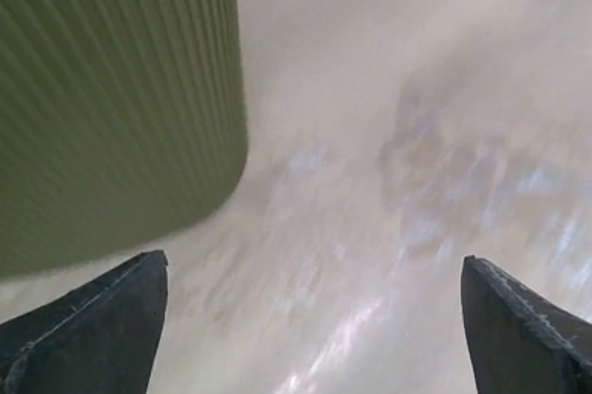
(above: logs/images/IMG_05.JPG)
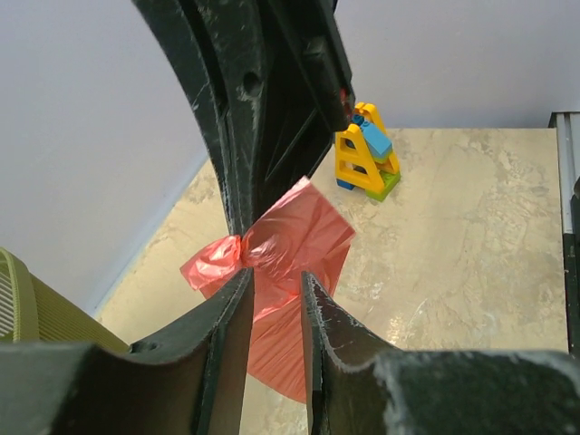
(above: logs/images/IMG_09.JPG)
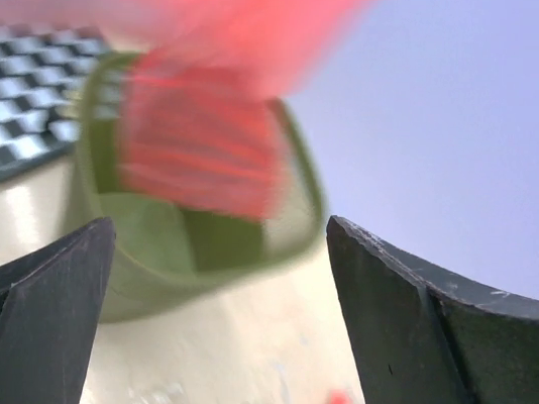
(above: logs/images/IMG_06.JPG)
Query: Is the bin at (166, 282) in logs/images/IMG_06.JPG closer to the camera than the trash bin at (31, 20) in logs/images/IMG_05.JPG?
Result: no
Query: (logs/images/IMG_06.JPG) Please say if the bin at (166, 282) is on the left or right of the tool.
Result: left
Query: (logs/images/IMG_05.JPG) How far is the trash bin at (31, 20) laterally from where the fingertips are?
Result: left 7.5 cm
